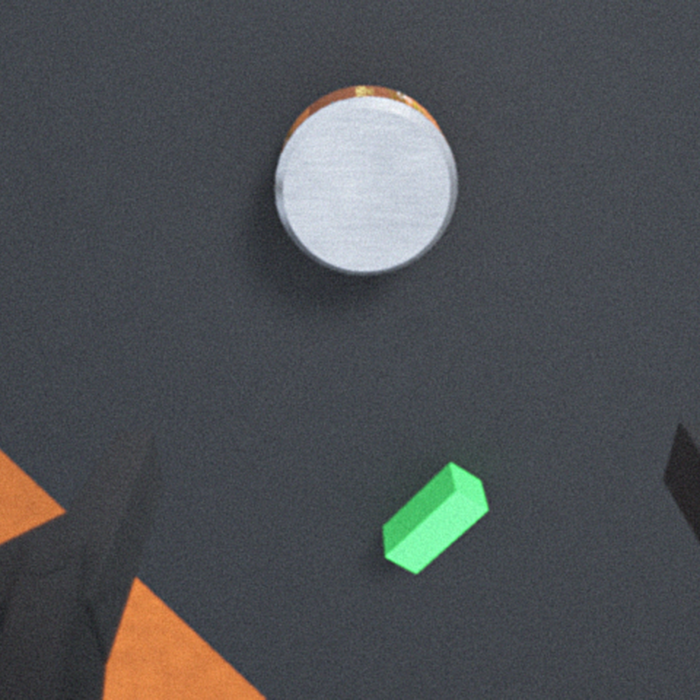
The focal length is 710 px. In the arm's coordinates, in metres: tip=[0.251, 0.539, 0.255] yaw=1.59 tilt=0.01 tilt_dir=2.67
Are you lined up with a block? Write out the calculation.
Block: at (433, 518)
Where the gripper would land: (362, 114)
Offset right in the image: about 0.044 m
Offset up in the image: about -0.246 m
Image right, in the arm's axes = (cos(yaw), sin(yaw)) = (cos(1.59), sin(1.59)) = (-0.019, 1.000)
Image up, in the arm's axes = (-sin(yaw), cos(yaw)) = (-1.000, -0.019)
Move = offset right * image right + offset up * image up = 0.044 * (-0.019, 1.000) + (-0.246) * (-1.000, -0.019) = (0.245, 0.049) m
Goal = tip + move = (0.251, 0.539) + (0.245, 0.049) = (0.496, 0.588) m
Length of the move = sqrt(0.245^2 + 0.049^2) = 0.250 m
Lined up (within 0.02 m)? 0.250 >= 0.02, so no
